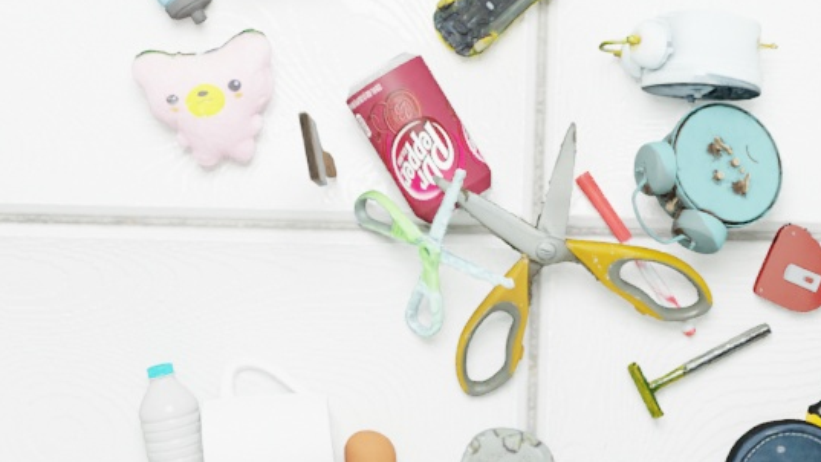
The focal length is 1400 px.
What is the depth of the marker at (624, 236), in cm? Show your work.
Edge pixels: (579, 173), (693, 334)
Physical size parallel to the image plane ≈ 14.2 cm
Size in the image = √((693 - 579)² + (334 - 173)²) = 197 px
Depth = focal length × physical size / size in the image = 1400 × 14.2 / 197 = 100.9 cm
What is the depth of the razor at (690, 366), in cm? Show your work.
Edge pixels: (638, 393), (770, 327)
Physical size parallel to the image plane ≈ 10.6 cm
Size in the image = √((770 - 638)² + (393 - 327)²) = 148 px
Depth = focal length × physical size / size in the image = 1400 × 10.6 / 148 = 100.3 cm
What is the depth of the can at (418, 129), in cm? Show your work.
Edge pixels: (398, 61), (481, 195)
Physical size parallel to the image plane ≈ 11.1 cm
Size in the image = √((481 - 398)² + (195 - 61)²) = 158 px
Depth = focal length × physical size / size in the image = 1400 × 11.1 / 158 = 98.4 cm
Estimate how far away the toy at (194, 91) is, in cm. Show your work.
Edge pixels: (133, 76), (274, 76)
Physical size parallel to the image plane ≈ 10.1 cm
Size in the image = 274 - 133 = 141 px
Depth = focal length × physical size / size in the image = 1400 × 10.1 / 141 = 100.3 cm
